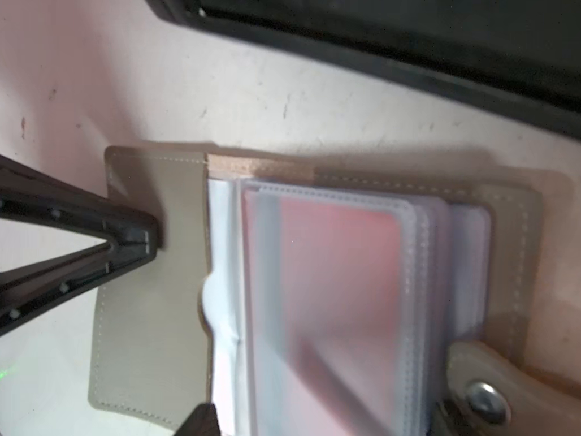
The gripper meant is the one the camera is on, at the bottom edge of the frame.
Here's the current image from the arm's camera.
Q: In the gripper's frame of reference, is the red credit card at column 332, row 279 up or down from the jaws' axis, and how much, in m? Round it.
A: 0.03 meters up.
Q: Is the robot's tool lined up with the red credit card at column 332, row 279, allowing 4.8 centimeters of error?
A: Yes.
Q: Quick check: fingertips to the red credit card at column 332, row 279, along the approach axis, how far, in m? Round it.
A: 0.02 meters forward.
